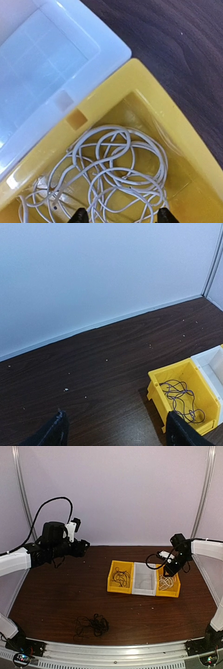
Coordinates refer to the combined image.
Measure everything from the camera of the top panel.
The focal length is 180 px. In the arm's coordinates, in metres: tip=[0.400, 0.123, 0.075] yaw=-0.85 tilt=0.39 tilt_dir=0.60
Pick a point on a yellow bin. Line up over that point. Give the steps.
Yellow bin: at (202, 171)
Spot straight below the gripper: (119, 184)
Error right in the image: about 0.038 m
Error up in the image: about 0.031 m
Image right, in the arm's axes = (cos(yaw), sin(yaw)) = (cos(-0.85), sin(-0.85)) = (0.660, -0.751)
Image up, in the arm's axes = (-sin(yaw), cos(yaw)) = (0.751, 0.660)
Move = error right * image right + error up * image up = 0.038 * (0.660, -0.751) + 0.031 * (0.751, 0.660) = (0.048, -0.008) m
New position = tip + move = (0.400, 0.123) + (0.048, -0.008) = (0.448, 0.115) m
Distance to move = sqrt(0.048^2 + (-0.008)^2) = 0.049 m
Lined up before moving (within 0.02 m)? 0.049 >= 0.02, so no
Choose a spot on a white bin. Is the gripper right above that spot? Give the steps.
White bin: at (27, 64)
Spot straight below the gripper: (119, 184)
Error right in the image: about -0.079 m
Error up in the image: about 0.105 m
Image right, in the arm's axes = (cos(yaw), sin(yaw)) = (cos(-0.85), sin(-0.85)) = (0.660, -0.751)
Image up, in the arm's axes = (-sin(yaw), cos(yaw)) = (0.751, 0.660)
Move = error right * image right + error up * image up = -0.079 * (0.660, -0.751) + 0.105 * (0.751, 0.660) = (0.027, 0.129) m
New position = tip + move = (0.400, 0.123) + (0.027, 0.129) = (0.427, 0.252) m
Distance to move = sqrt(0.027^2 + 0.129^2) = 0.132 m
Lined up (within 0.02 m)? 0.132 >= 0.02, so no
